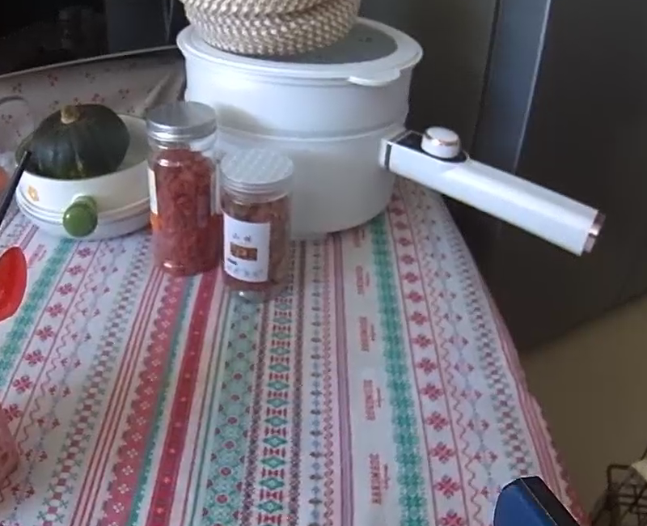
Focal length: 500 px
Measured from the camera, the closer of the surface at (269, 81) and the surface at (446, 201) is the surface at (269, 81).
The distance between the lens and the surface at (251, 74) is four hundred seventy-seven millimetres.
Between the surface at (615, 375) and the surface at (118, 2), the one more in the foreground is the surface at (118, 2).
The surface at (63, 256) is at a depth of five hundred twenty-eight millimetres.
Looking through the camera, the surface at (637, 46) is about six hundred fifty-six millimetres away.
